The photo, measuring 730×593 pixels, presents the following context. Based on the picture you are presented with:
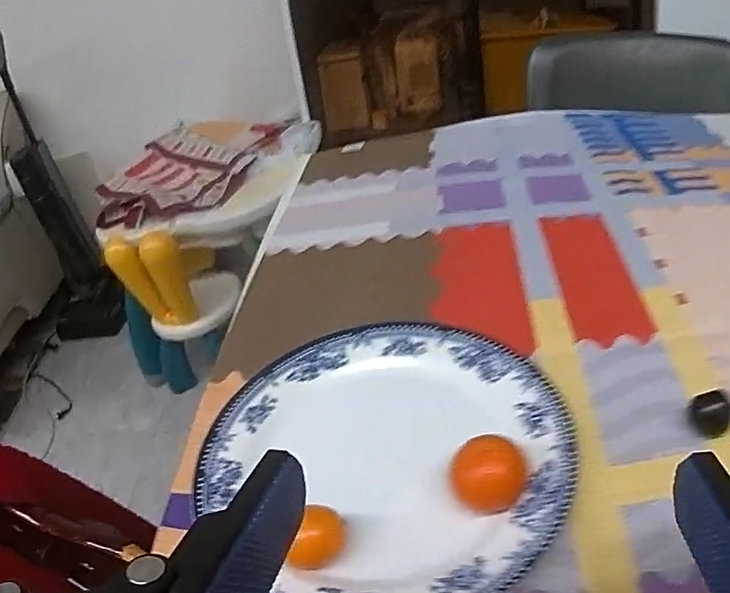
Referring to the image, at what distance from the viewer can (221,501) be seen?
29.3 cm

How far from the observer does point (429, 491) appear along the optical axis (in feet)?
0.923

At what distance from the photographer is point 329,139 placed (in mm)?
1416

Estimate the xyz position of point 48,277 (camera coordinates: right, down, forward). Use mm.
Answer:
(-1249, -79, 1911)

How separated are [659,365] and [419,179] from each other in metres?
0.358

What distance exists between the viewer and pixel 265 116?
1665mm

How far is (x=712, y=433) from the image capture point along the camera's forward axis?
0.257m

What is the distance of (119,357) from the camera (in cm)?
171.6

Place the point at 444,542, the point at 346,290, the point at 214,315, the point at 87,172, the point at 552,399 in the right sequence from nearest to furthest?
1. the point at 444,542
2. the point at 552,399
3. the point at 346,290
4. the point at 214,315
5. the point at 87,172

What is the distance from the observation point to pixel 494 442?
25.8 centimetres

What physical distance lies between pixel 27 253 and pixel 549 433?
2.031m

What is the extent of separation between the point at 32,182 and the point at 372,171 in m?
1.496

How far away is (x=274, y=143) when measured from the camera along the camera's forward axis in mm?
1431

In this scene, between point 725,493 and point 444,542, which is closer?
point 725,493

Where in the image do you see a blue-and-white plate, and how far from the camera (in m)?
[280, 412], 0.347 m

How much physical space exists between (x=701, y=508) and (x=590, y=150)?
58.6cm

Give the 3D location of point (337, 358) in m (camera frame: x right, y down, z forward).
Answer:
(-0.019, 0.042, 0.374)

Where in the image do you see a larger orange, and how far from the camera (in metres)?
(489, 475), 0.248 metres

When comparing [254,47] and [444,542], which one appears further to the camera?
[254,47]
